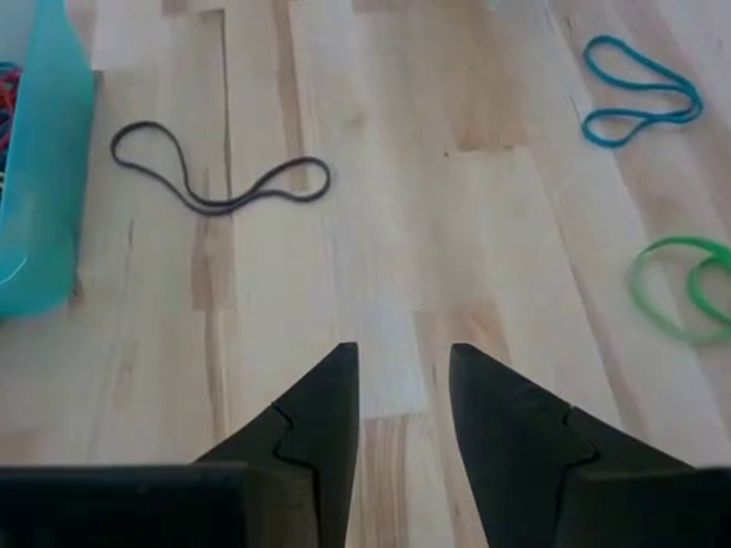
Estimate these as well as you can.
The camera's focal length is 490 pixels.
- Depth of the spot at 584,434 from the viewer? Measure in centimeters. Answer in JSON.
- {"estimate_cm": 6.6}
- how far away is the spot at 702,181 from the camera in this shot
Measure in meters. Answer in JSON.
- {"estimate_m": 0.278}
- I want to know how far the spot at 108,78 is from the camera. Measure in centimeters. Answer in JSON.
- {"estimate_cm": 31.1}
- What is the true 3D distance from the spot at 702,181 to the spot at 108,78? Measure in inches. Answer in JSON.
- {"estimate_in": 14.3}
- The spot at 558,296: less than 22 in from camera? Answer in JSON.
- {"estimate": true}
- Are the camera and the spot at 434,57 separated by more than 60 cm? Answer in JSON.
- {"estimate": false}
